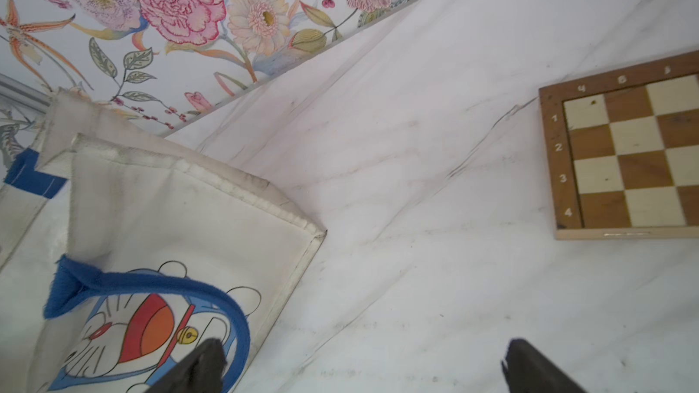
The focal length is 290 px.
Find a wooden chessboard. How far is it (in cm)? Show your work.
Pixel: (668, 133)
Endpoints: (664, 59), (667, 236)
Size in the image = sqrt((667 - 664)^2 + (236 - 59)^2) = 177 px
Real size ≈ 12.4 cm
Distance from the camera = focal length * real size / size in the image = 290 * 12.4 / 177 = 20.3 cm
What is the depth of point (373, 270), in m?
0.311
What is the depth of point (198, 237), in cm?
26.2
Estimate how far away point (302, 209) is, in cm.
39.3
